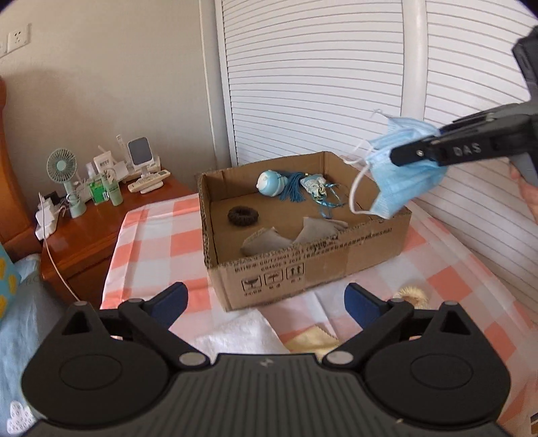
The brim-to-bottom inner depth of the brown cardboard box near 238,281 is 6 centimetres.
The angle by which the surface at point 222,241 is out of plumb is 87°.
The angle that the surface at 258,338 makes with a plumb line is 83°.
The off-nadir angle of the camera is 56°.
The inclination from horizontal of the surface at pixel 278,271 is 90°.
